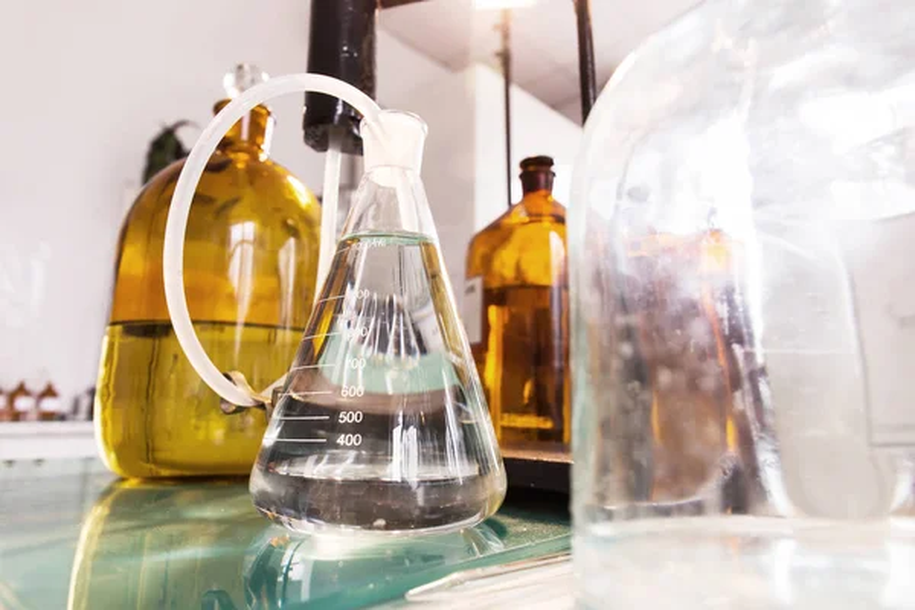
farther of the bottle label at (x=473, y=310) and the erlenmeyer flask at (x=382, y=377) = bottle label
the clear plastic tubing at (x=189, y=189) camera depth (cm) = 44.3
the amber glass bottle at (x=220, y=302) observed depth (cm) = 54.6
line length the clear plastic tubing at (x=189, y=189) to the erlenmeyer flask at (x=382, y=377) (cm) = 15.7
